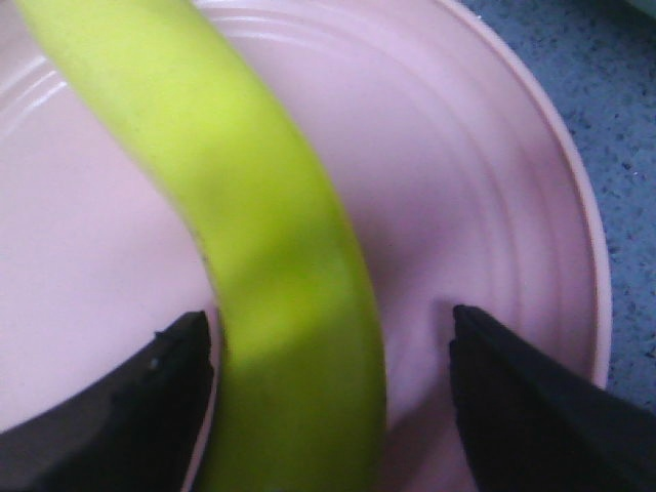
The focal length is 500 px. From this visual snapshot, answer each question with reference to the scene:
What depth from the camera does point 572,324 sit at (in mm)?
120

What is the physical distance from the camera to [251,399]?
9.7 cm

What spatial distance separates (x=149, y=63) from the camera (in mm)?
111

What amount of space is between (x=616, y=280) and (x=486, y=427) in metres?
0.071

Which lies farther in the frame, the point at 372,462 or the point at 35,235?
the point at 35,235

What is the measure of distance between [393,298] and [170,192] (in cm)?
6.3

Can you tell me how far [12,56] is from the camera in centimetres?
15.7

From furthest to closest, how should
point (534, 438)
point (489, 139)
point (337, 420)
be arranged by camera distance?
point (489, 139), point (337, 420), point (534, 438)

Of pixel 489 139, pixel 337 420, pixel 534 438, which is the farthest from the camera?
pixel 489 139

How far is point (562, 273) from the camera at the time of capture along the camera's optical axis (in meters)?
0.124

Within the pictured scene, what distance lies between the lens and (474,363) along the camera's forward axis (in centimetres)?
10.0

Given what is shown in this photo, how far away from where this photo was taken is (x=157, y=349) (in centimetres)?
9.3

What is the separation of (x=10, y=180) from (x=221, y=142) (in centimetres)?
8.4

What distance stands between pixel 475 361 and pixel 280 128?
63 mm

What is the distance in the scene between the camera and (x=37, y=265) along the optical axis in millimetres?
144

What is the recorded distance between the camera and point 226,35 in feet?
0.528

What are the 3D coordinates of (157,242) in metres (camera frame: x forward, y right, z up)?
(0.145, -0.049, -0.005)

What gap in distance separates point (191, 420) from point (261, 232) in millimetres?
39

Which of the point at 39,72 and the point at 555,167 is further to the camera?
the point at 39,72

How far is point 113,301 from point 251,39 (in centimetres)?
8.9

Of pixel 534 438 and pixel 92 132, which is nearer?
pixel 534 438

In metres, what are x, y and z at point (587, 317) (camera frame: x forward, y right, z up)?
(0.118, 0.060, -0.021)

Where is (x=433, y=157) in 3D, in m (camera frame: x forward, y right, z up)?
(0.147, 0.030, 0.020)
